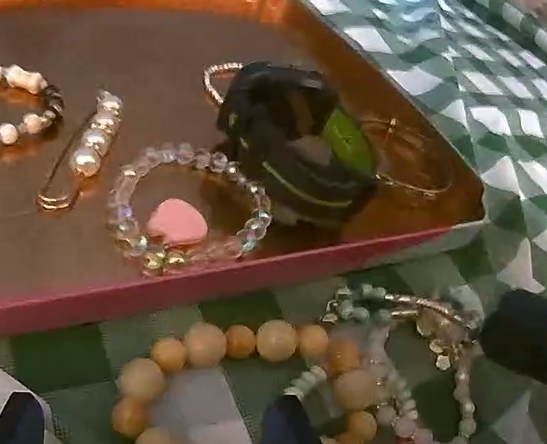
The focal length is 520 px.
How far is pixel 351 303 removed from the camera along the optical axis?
0.595ft

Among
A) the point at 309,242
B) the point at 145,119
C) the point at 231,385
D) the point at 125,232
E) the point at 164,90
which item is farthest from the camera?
the point at 164,90

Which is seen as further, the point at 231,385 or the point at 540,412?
the point at 540,412

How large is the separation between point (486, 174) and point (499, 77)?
0.700 feet

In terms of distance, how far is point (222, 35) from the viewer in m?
0.316

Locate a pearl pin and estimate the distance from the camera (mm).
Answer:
(88, 147), 188 mm

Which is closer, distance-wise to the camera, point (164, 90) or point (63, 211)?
point (63, 211)

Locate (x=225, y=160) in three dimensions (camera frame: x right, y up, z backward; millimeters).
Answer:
(-19, 25, -211)

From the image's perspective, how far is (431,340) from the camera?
0.185 metres

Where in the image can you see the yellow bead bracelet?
[201, 406]

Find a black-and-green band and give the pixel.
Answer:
[297, 147]

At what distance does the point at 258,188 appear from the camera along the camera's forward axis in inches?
7.94

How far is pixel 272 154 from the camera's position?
0.191 m

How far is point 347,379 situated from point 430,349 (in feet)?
0.154

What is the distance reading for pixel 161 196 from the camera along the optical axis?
0.619ft

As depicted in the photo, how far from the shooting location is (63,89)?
0.741ft

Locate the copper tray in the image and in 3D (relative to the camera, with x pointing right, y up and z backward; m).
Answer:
(67, 30), at (-0.114, 0.115, -0.268)

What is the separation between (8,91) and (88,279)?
11.3 cm

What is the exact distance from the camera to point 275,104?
0.207 m

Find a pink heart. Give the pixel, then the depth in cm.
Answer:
[188,222], 17.8 cm

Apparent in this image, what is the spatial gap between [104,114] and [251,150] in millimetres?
64

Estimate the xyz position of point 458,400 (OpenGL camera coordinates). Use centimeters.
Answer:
(6.9, -6.1, -17.0)
